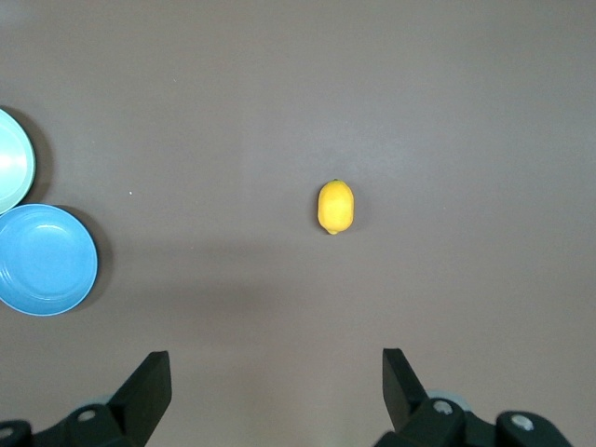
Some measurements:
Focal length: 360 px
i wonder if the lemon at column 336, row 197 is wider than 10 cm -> No
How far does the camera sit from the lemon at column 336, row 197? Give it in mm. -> 588 mm
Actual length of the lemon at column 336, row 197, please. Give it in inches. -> 3.6 in
